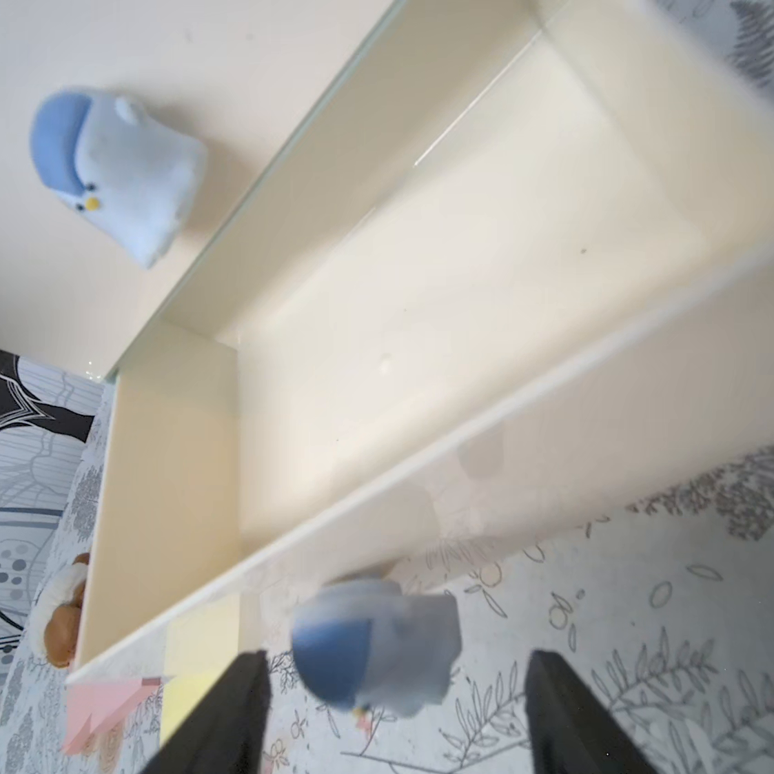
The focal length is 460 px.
Prompt: How much farther forward along the gripper's pointing direction is the drawer at pixel (529,291) than the fingertips?
Response: 5.4 cm

Prompt: right of the claw: the drawer at pixel (529,291)? True or false?
Response: True

Prompt: Teleop question: on the wrist feed, do I drive up or down to aim at the drawer at pixel (529,291)?
Response: Up

